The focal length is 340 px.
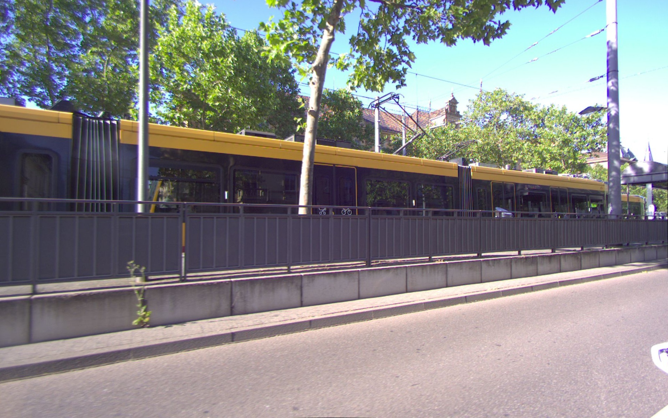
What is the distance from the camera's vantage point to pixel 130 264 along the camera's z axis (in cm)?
394

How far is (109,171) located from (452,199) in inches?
405

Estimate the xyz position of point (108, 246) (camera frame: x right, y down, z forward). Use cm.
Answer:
(-258, 38, 388)

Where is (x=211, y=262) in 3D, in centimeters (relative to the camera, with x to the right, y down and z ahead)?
(-162, 63, 443)

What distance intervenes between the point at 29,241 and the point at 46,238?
0.43ft

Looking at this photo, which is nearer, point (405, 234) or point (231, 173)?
point (405, 234)

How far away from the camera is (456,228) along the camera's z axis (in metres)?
6.88

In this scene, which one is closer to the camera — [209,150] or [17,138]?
[17,138]

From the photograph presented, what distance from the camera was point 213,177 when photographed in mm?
7949

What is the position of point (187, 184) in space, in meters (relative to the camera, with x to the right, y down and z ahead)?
(-4.33, -0.76, 9.98)

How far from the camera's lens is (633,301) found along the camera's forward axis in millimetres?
5945

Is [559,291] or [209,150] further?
[209,150]

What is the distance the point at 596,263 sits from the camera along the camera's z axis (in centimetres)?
936

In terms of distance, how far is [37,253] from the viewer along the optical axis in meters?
3.57

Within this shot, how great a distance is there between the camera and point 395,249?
6.05m

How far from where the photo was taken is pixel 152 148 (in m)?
7.36

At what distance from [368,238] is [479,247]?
289 centimetres

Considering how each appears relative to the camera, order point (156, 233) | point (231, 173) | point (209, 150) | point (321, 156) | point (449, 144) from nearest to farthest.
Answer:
point (156, 233) < point (209, 150) < point (321, 156) < point (231, 173) < point (449, 144)

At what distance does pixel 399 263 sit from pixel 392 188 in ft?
27.2

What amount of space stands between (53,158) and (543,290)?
9922 mm

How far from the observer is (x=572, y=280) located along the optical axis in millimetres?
7685

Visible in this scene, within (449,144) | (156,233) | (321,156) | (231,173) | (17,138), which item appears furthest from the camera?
(449,144)

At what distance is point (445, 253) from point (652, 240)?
10137mm
